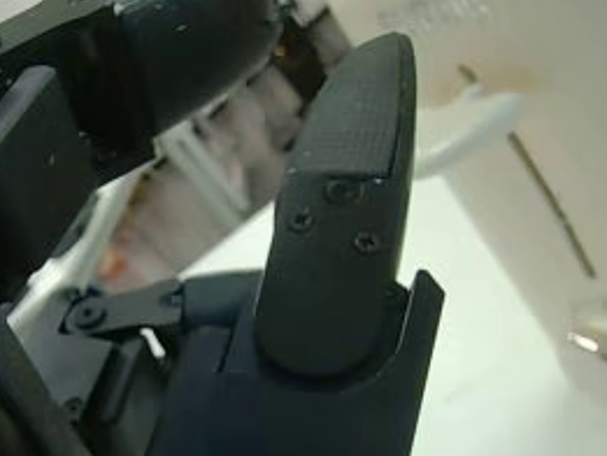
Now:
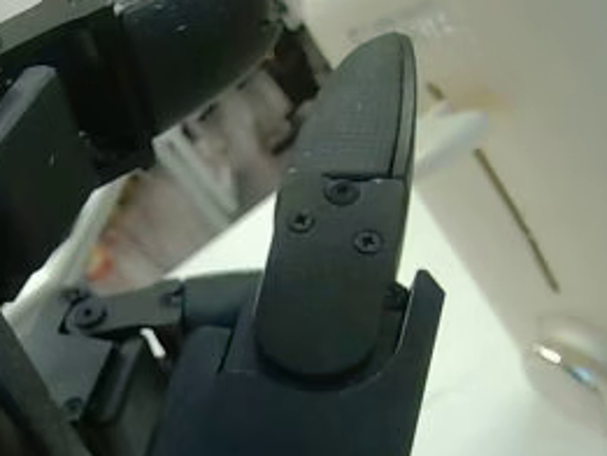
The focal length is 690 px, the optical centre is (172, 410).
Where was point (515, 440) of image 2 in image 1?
[544, 433]
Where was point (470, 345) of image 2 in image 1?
[498, 337]
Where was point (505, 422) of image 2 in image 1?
[534, 414]
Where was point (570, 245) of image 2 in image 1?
out of view
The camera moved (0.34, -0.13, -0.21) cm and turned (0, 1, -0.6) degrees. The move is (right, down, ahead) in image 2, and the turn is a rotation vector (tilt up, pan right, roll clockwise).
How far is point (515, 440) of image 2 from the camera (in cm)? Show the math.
Same point in image 1: (544, 433)
Lens distortion: small
With the camera's turn undone = (544, 433) rotated by (0, -1, 0.6) degrees = (528, 437)
Disparity in x = 528 - 515 = 13 px
Pixels from centre = 528 - 172 = 356 px
Depth = (focal length * move right - pixels from centre * move ahead) / disparity = (690 * 0.34 - 356 * (-0.21)) / 13 = (234.6 - (-74.76)) / 13 = 309.36 / 13 = 23.8 cm
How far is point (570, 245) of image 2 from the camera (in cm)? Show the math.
Same point in image 1: out of view, so can't triangulate
Estimated depth ~ 14.7 cm
